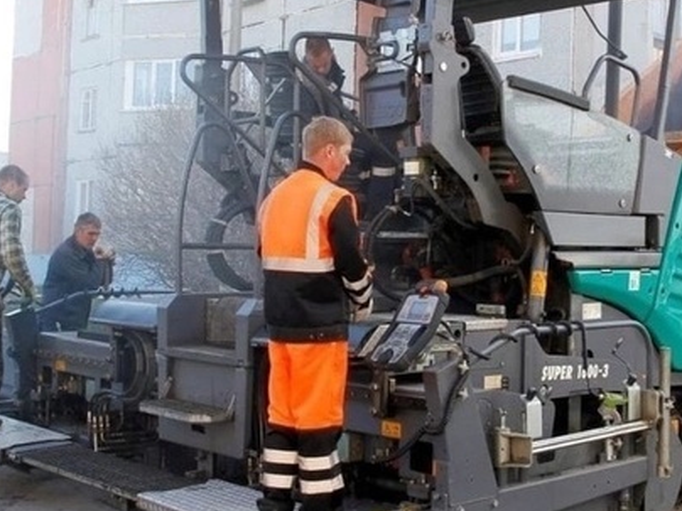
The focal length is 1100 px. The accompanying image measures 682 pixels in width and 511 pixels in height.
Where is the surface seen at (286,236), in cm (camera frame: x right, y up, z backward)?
(-19, 7, -394)

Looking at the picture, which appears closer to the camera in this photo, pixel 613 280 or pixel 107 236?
pixel 613 280

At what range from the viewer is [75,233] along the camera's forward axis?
23.6 ft

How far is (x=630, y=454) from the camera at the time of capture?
4618 mm

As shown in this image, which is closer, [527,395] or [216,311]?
[527,395]

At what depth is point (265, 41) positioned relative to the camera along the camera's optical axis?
27.3 feet

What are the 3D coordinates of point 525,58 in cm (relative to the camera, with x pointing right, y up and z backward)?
(110, 117, -652)

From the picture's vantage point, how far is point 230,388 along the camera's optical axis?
4.50 metres

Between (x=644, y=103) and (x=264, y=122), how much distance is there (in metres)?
2.76

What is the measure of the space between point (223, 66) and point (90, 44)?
18.0 m

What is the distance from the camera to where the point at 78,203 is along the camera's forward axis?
2273 cm

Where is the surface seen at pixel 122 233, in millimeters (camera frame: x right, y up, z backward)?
(-3157, 312, -16237)

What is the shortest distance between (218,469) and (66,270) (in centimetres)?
253

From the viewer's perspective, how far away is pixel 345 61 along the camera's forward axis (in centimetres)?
519

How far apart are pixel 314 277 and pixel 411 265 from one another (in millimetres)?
929

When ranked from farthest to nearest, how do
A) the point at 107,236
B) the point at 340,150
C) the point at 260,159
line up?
1. the point at 107,236
2. the point at 260,159
3. the point at 340,150

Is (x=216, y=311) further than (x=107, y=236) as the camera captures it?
No

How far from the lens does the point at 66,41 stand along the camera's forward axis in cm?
2260

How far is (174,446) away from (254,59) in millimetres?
1960

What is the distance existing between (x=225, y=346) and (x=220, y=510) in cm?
88

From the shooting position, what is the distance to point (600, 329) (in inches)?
177

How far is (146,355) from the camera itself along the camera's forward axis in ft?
17.5

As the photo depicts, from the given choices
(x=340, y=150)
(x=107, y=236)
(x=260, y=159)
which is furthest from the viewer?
(x=107, y=236)
